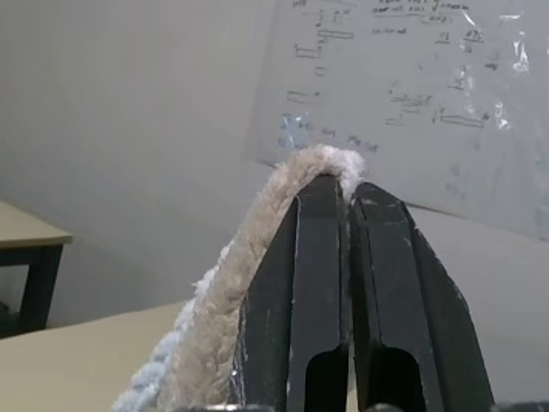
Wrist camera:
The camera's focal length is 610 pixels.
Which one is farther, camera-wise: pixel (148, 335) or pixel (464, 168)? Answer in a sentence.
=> In this photo, of pixel (148, 335) and pixel (464, 168), the more distant one is pixel (464, 168).
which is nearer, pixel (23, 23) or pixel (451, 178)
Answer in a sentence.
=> Comparing pixel (23, 23) with pixel (451, 178), the nearer to the camera is pixel (451, 178).
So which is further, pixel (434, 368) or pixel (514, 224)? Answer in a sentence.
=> Of pixel (434, 368) and pixel (514, 224), the camera is farther from pixel (514, 224).
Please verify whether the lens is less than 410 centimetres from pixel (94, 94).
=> yes
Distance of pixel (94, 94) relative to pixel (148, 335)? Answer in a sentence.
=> In the real scene, pixel (148, 335) and pixel (94, 94) are separated by 104 centimetres, point to point.
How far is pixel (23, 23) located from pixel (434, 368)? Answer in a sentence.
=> Taking depth into account, pixel (23, 23) and pixel (434, 368) are 224 centimetres apart.
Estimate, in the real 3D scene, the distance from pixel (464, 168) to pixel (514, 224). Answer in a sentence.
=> The real-world distance between pixel (464, 168) and pixel (514, 224) is approximately 15 centimetres.
